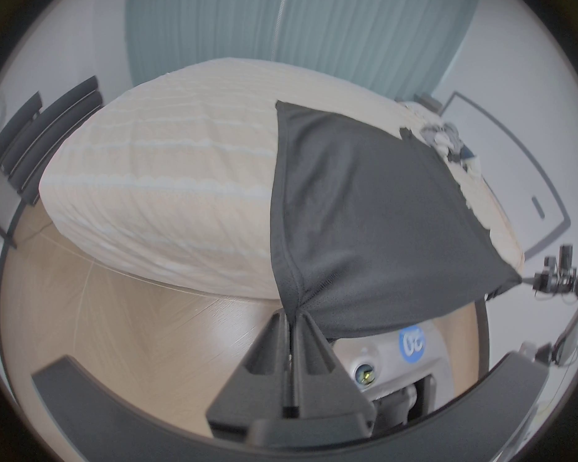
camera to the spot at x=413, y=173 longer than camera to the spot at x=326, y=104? No
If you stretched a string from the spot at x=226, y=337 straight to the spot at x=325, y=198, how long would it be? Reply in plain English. My estimate is 48.0 cm.
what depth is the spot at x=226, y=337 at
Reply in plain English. 40.9 cm.
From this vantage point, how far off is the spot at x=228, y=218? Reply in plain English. Its depth is about 15.8 cm.
